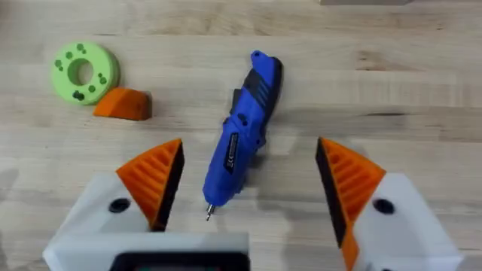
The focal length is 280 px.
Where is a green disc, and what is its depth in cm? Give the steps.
Location: (79, 53)
Edge pixels: (52, 73), (118, 73)
Apparent size = 118 - 52 = 66 px
Physical size ≈ 9.0 cm
Depth = focal length × physical size / apparent size = 280 × 9.0 / 66 = 38.2 cm
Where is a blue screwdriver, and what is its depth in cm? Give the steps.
Location: (254, 98)
Edge pixels: (220, 205), (268, 56)
Apparent size = √((268 - 220)² + (205 - 56)²) = 157 px
Physical size ≈ 19.5 cm
Depth = focal length × physical size / apparent size = 280 × 19.5 / 157 = 34.8 cm
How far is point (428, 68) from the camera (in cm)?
36.0
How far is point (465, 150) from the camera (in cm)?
35.5
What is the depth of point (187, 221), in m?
0.382
